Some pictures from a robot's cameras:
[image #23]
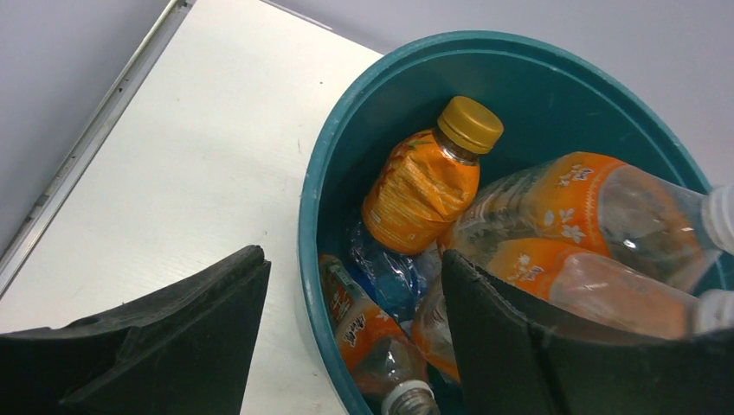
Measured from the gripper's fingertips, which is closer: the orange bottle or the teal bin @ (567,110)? the orange bottle
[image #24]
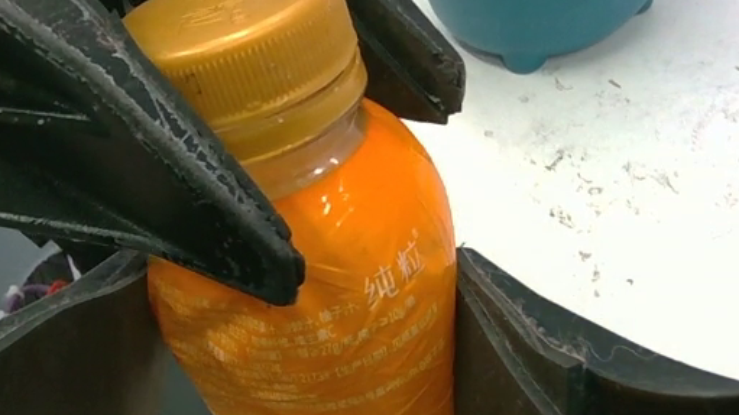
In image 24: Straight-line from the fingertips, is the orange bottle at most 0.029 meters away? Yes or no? no
